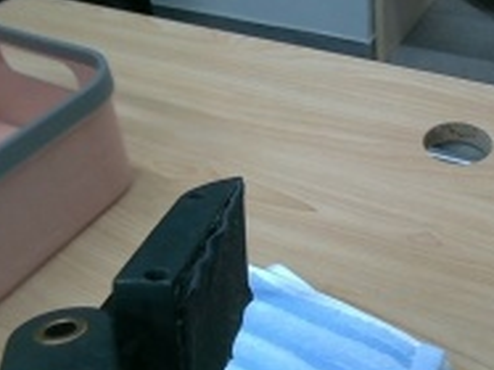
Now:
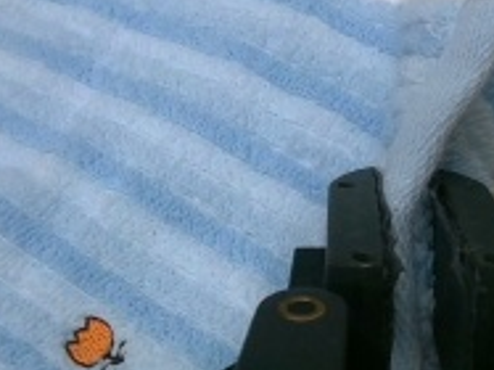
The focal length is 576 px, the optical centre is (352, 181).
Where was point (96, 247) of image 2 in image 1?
out of view
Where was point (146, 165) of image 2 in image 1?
out of view
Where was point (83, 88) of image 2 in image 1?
hidden
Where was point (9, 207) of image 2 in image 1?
out of view
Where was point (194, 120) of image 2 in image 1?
out of view
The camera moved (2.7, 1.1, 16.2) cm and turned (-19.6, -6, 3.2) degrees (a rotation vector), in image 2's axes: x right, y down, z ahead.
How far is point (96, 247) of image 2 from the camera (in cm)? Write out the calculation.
In image 1: out of view, so can't triangulate
Depth by eye ≈ 10.9 cm
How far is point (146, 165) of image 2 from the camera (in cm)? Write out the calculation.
In image 1: out of view, so can't triangulate
Depth by eye ≈ 11.6 cm
